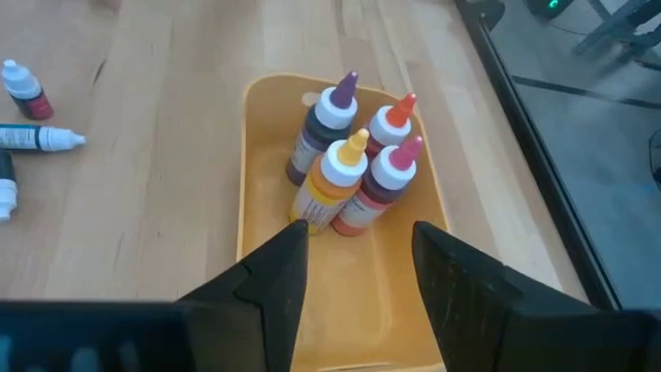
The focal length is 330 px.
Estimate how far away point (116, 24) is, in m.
0.313
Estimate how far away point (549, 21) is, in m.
2.950
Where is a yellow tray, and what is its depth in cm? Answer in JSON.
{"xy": [364, 330], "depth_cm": 25.3}
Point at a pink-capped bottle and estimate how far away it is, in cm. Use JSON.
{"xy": [388, 176], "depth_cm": 21.6}
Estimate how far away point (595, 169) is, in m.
2.058
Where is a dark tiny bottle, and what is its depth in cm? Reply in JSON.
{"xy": [24, 88], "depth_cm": 22.6}
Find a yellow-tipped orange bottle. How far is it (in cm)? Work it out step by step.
Position in the image: (332, 184)
Edge pixels: (313, 164), (355, 193)
Span in the image = √((355 − 313)² + (193 − 164)²) = 51 px
True span ≈ 3.3 cm
Distance from the camera = focal length × true span ÷ span in the image = 330 × 3.3 ÷ 51 = 21.4 cm
